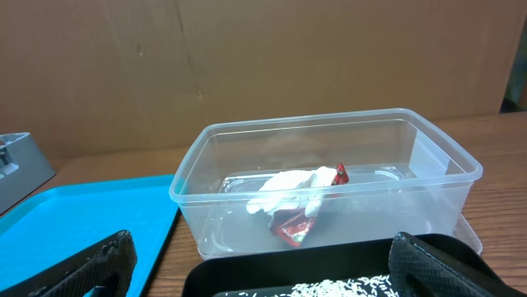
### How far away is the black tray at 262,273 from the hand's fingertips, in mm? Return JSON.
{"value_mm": 204}

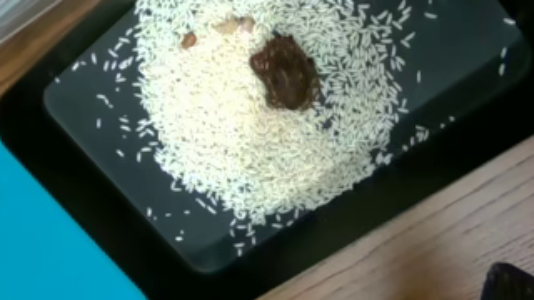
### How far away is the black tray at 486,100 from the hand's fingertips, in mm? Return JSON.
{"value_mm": 255}

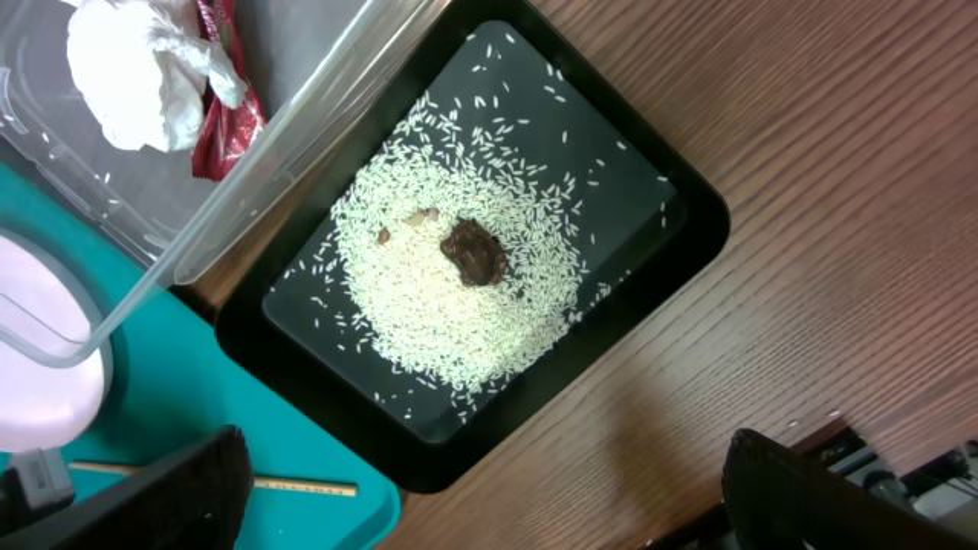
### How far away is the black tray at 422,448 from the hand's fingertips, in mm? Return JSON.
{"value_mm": 291}

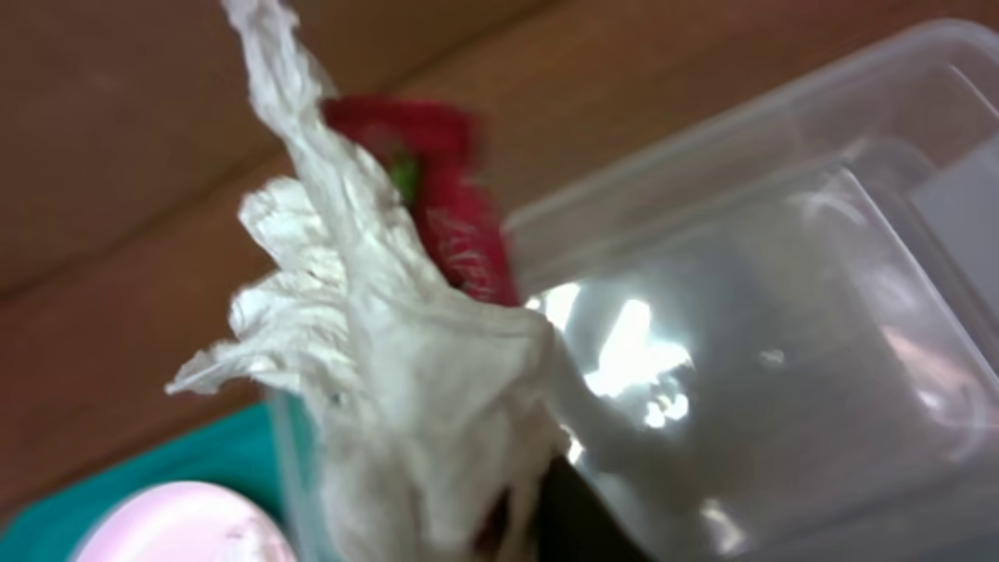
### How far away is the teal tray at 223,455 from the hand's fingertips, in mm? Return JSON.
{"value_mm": 309}

